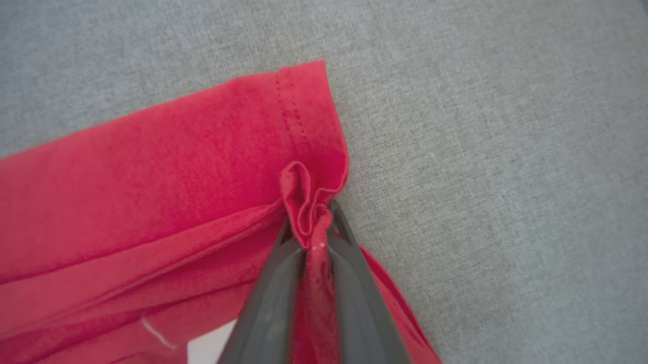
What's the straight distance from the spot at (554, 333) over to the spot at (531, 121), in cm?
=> 9.3 cm
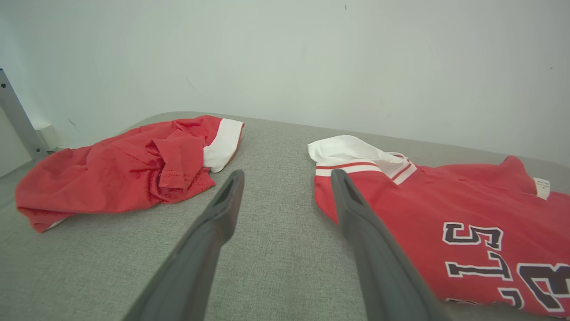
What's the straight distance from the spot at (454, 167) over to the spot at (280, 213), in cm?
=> 26.7 cm
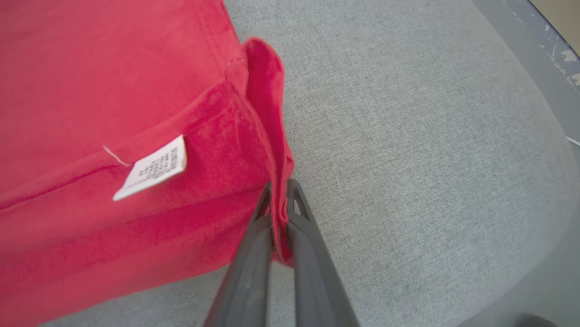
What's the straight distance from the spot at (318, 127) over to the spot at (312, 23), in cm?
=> 8.0 cm
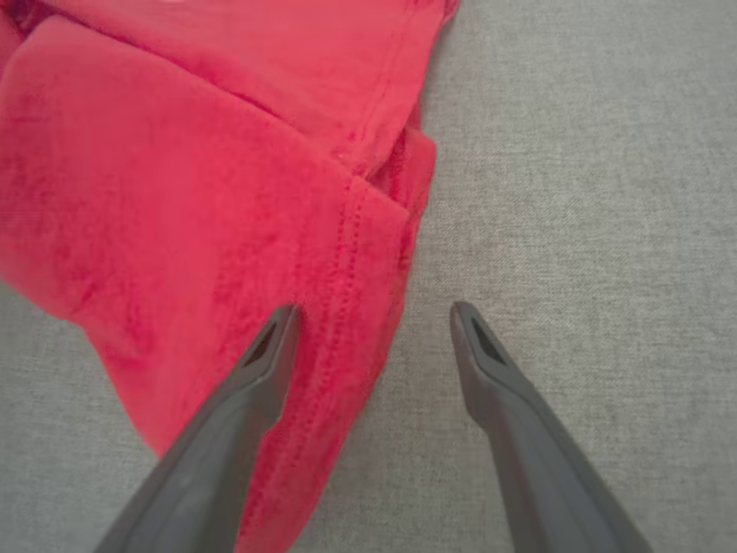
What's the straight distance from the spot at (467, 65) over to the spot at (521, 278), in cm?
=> 10.0 cm
